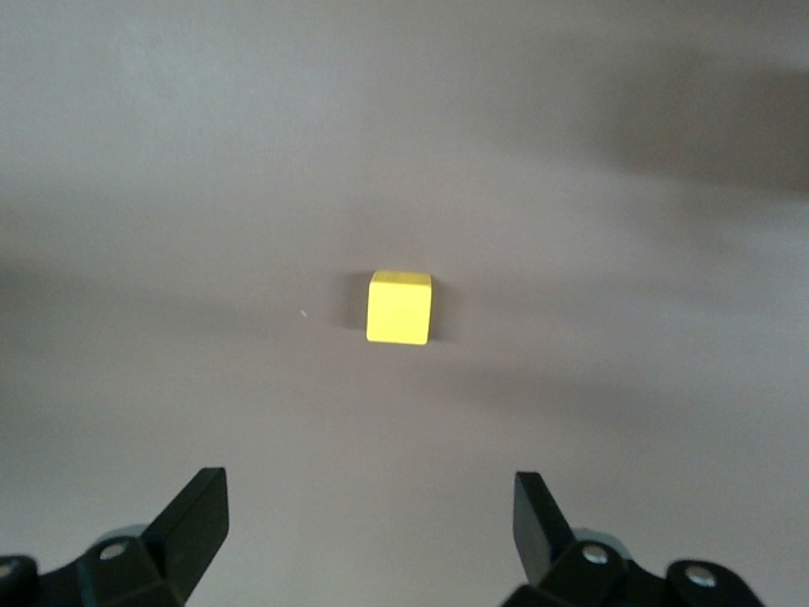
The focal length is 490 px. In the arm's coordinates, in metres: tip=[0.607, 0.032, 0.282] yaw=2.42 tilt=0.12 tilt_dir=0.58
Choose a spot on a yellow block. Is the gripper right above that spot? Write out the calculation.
Yellow block: at (400, 296)
Where the gripper would land: (400, 313)
Error right in the picture ≈ 0.000 m
Error up in the picture ≈ 0.013 m
Picture right, in the arm's axes = (cos(yaw), sin(yaw)) = (cos(2.42), sin(2.42)) = (-0.751, 0.661)
Picture up, in the arm's axes = (-sin(yaw), cos(yaw)) = (-0.661, -0.751)
Move = error right * picture right + error up * picture up = 0.000 * (-0.751, 0.661) + 0.013 * (-0.661, -0.751) = (-0.009, -0.010) m
Target = tip + move = (0.607, 0.032) + (-0.009, -0.010) = (0.598, 0.022) m
Distance to move = sqrt((-0.009)^2 + (-0.010)^2) = 0.013 m
Lined up (within 0.02 m)? 0.013 < 0.02, so yes
